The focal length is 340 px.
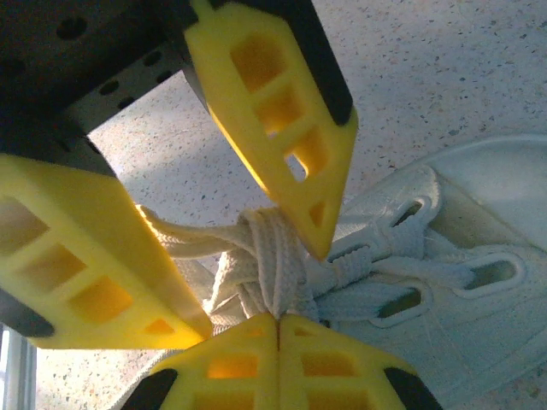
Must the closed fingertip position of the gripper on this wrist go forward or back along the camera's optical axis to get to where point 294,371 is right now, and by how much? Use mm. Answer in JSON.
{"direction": "back", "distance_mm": 30}

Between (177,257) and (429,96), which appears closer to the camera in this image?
(177,257)

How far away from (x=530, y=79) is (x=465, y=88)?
32mm

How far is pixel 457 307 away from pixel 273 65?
9.7 centimetres

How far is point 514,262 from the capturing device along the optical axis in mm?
110

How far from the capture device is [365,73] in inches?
9.54

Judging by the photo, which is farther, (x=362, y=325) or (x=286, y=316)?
(x=362, y=325)

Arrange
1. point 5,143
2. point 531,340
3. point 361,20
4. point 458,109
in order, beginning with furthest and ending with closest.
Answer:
point 361,20 → point 458,109 → point 531,340 → point 5,143

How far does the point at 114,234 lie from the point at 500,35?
246 millimetres

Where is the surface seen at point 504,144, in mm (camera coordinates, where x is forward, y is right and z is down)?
(131, 91, -25)

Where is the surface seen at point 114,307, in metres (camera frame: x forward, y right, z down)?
(0.076, -0.037, 0.023)

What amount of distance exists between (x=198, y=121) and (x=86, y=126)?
20.7 cm

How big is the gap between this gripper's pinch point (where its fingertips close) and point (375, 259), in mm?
47

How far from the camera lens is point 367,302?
11.3 cm

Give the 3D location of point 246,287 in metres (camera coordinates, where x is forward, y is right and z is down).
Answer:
(0.091, -0.008, 0.022)

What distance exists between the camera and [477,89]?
198 mm

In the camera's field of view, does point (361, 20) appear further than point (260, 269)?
Yes

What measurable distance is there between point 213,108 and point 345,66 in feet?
0.690

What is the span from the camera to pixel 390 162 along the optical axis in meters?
0.204

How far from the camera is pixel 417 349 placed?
0.363 ft

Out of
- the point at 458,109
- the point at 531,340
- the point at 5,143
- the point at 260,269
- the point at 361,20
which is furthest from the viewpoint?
the point at 361,20

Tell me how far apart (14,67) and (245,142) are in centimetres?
5.1

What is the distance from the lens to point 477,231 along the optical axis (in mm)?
122

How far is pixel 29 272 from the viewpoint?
6.7 cm

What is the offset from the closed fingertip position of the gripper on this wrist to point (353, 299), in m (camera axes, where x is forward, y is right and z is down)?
(0.021, 0.025, -0.004)

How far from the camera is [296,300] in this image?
9.1cm

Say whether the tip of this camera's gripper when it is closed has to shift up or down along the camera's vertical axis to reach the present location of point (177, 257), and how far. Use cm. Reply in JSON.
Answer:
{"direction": "up", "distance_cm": 2.1}
